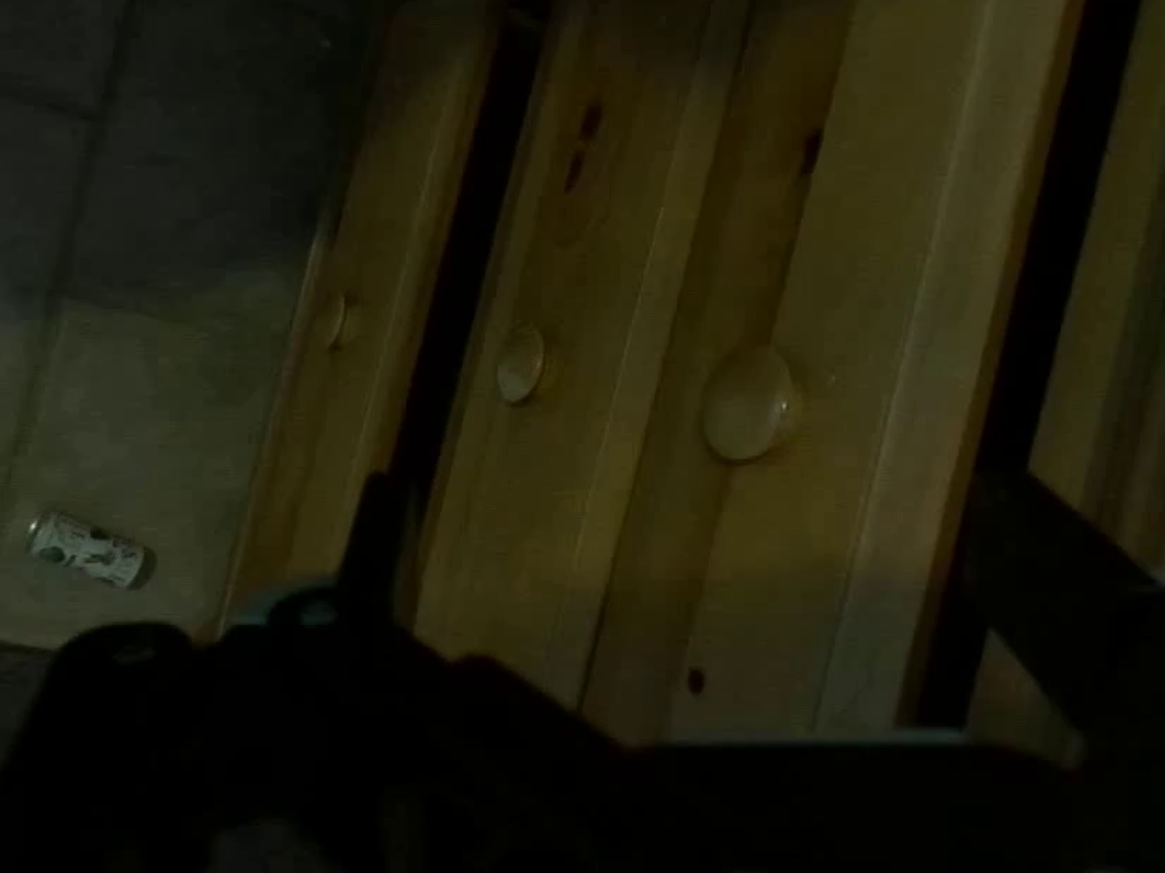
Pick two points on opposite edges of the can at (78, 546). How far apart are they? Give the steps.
Actual size: about 11.6 cm
Opposite edges: (28, 528), (151, 573)
Apparent size = sqrt((151 - 28)^2 + (573 - 528)^2) = 131 px
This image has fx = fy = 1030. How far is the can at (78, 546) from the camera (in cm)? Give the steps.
Distance = focal length * actual size / apparent size = 1030 * 11.6 / 131 = 91.2 cm
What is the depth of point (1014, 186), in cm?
34.4
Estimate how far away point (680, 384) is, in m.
0.478
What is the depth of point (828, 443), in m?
0.385
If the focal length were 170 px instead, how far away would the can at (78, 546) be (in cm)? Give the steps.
Distance = focal length * actual size / apparent size = 170 * 11.6 / 131 = 15.1 cm
